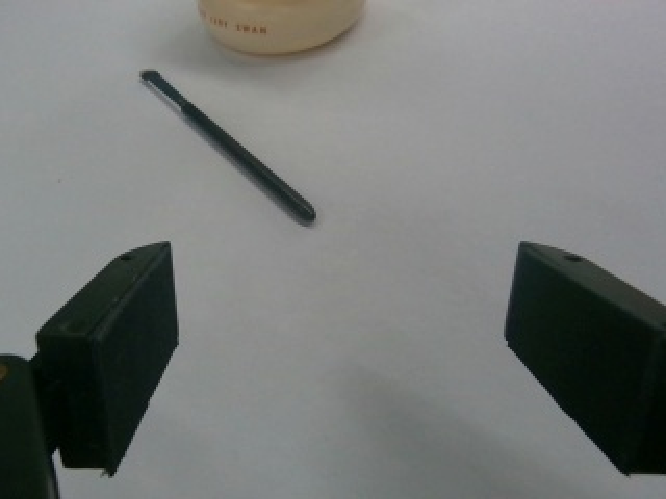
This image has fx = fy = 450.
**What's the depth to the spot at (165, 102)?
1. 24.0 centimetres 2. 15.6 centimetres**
1

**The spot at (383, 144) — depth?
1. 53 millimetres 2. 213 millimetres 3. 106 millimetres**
2

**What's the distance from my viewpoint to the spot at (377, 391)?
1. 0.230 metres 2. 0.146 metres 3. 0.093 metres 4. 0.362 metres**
2

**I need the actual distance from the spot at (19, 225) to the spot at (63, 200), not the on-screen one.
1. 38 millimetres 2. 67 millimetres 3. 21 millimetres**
3

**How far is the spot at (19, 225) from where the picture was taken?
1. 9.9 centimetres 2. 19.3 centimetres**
2

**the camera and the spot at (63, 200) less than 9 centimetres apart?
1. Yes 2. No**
2

